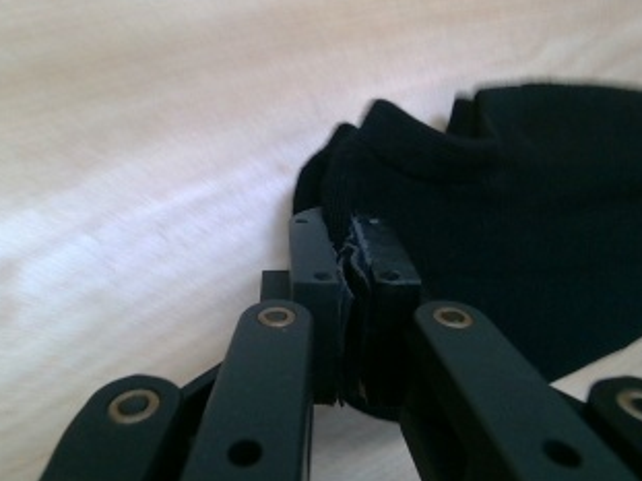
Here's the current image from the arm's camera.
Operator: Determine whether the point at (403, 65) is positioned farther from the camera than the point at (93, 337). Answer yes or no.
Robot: yes
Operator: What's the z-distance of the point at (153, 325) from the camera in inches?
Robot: 4.4
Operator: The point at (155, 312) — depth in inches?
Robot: 4.4
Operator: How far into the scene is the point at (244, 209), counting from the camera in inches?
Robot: 4.9
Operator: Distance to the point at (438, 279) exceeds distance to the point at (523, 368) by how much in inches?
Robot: 2.1
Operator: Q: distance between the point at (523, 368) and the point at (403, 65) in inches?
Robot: 4.5
